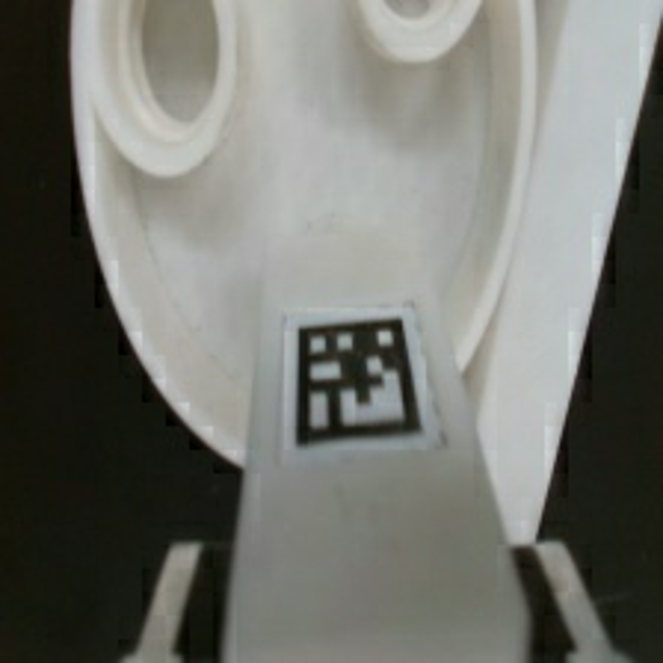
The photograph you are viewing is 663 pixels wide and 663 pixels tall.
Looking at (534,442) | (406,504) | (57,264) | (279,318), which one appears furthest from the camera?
(57,264)

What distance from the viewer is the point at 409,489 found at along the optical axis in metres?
0.064

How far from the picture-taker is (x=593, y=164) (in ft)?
0.346

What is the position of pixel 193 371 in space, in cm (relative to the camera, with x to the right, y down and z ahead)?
(-3.8, 0.7, 12.4)

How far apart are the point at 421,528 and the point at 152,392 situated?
11.0cm

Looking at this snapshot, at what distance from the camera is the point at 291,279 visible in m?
0.099

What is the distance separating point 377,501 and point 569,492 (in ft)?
0.366

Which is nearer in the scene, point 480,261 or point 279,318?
point 279,318

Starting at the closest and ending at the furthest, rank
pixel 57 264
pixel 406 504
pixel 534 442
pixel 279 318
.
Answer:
pixel 406 504 < pixel 279 318 < pixel 534 442 < pixel 57 264

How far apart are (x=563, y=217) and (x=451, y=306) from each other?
0.029 metres

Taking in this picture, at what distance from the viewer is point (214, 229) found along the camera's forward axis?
0.131m

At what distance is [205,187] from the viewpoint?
129mm

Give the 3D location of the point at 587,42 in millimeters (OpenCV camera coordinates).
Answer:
(55, -35, 102)

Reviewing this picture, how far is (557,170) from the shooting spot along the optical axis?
0.349ft

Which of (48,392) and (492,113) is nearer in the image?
(492,113)

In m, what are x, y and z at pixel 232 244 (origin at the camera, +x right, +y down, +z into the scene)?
(-0.029, -0.013, 0.131)

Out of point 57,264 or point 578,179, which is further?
point 57,264

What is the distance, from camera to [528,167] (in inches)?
4.21

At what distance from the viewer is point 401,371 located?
0.078 meters

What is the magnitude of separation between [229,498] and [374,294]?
3.21 inches

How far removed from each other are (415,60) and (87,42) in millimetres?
73

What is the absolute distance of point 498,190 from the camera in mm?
115
